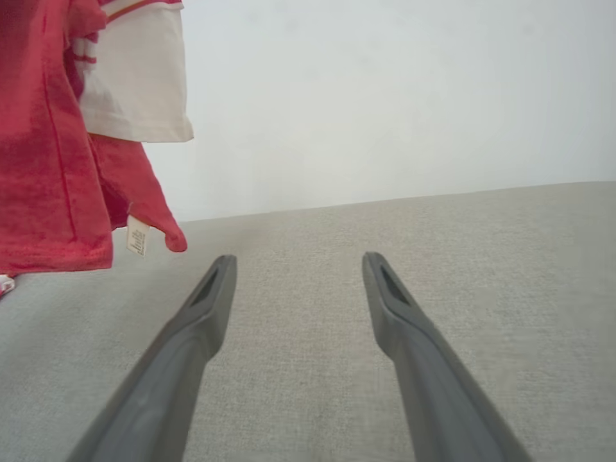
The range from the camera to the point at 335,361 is 9 in.
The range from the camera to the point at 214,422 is 8 in.
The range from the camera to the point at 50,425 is 9 in.
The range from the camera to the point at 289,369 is 9 in.
